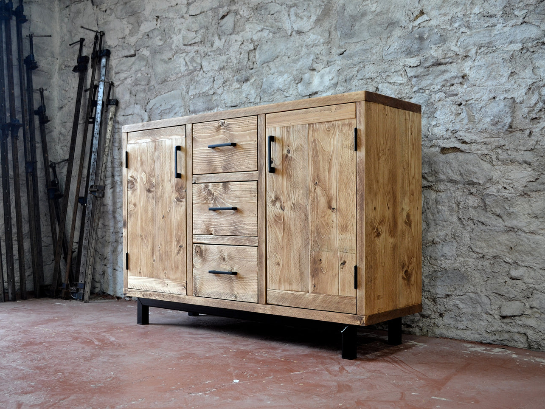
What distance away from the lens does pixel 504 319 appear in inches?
108

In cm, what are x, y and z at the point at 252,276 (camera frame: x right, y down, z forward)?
(-10, 38, 283)

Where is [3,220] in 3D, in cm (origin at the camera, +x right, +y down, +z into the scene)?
(-226, 13, 452)

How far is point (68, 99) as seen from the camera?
487 centimetres

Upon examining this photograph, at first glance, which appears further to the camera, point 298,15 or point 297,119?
point 298,15

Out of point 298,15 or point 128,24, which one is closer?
point 298,15

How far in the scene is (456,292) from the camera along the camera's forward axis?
2903 millimetres

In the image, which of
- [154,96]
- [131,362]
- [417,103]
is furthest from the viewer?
[154,96]

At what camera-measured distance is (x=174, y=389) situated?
6.79 feet

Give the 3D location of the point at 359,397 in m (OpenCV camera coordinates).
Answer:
(0.32, 0.70, 1.98)

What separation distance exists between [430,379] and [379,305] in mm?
434

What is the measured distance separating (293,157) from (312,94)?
3.00 feet

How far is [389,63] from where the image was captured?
315cm

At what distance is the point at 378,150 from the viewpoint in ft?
8.36

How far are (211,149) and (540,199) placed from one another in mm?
1714

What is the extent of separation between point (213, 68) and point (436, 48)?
5.48ft

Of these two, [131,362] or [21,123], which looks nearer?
[131,362]

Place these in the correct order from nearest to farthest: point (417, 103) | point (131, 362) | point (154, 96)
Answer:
point (131, 362)
point (417, 103)
point (154, 96)

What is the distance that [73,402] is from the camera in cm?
193

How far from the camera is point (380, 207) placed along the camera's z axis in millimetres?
2553

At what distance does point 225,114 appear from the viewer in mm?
2963

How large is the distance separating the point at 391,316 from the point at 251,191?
946mm

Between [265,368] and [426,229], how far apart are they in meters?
1.24
